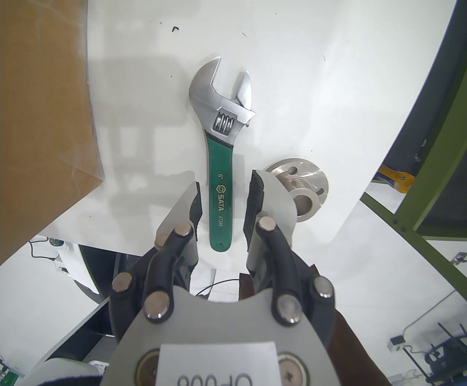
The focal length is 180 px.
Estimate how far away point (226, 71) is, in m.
0.107
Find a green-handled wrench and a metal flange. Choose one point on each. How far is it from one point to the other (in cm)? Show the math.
Green-handled wrench: pixel (223, 117), depth ≈ 11.4 cm
Metal flange: pixel (305, 181), depth ≈ 12.8 cm
Gap in the image plane ≈ 7.4 cm
Depth gap = 12.8 - 11.4 = 1.4 cm
Total distance = √(gap in the image plane² + depth gap²) = √(7.4² + 1.4²) = 7.5 cm
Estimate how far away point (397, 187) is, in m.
0.504
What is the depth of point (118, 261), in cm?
66.9
